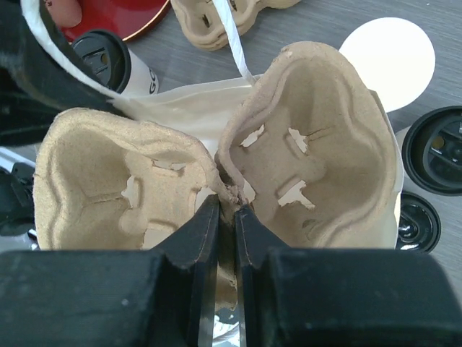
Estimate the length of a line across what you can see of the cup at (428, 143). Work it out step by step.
Actual span ≈ 7.6 cm
Edge pixels: (428, 113), (428, 190)
Span in the image = 190 - 113 = 77 px
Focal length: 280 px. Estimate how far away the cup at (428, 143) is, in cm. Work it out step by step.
Depth = focal length · actual span / span in the image = 280 · 7.6 / 77 = 27.6 cm
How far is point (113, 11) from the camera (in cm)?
46.1
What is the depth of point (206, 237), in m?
0.09
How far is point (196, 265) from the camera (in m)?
0.06
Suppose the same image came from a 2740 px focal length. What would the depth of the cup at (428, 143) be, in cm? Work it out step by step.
Depth = focal length · actual span / span in the image = 2740 · 7.6 / 77 = 270.4 cm
